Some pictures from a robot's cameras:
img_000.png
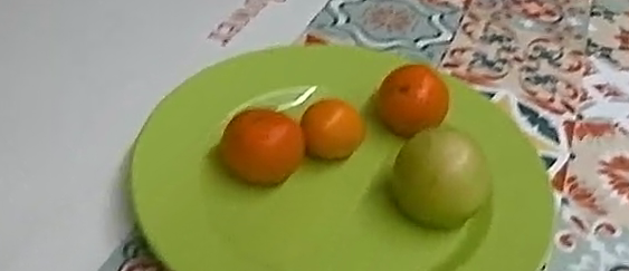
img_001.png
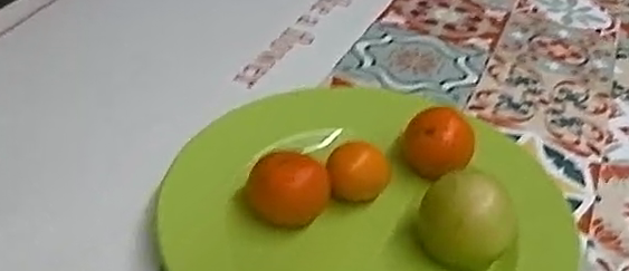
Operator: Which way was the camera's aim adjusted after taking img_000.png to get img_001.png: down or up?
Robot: Up.
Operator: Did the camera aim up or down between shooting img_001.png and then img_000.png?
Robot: Down.
